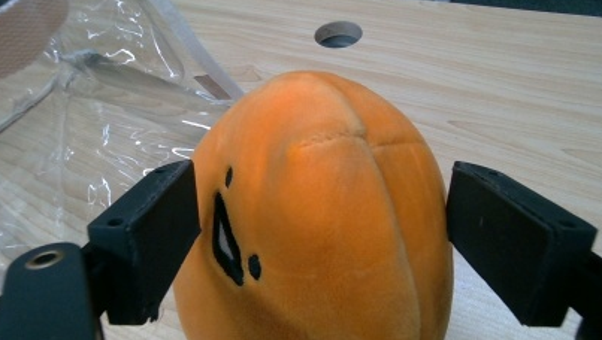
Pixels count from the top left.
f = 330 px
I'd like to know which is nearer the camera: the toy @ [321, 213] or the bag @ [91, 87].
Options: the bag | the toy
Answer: the toy
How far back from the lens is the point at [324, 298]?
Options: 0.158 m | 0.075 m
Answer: 0.075 m
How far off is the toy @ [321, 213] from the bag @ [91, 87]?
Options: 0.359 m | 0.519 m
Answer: 0.359 m
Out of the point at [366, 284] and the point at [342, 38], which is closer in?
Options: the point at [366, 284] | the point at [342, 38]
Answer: the point at [366, 284]
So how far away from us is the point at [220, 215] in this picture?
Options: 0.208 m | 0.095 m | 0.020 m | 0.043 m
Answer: 0.095 m
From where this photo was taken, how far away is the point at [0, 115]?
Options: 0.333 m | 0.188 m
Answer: 0.333 m
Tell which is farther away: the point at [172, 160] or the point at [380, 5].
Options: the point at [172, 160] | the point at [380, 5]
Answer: the point at [380, 5]
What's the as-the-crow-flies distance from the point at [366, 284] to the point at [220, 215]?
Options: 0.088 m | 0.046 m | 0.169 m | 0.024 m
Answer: 0.046 m
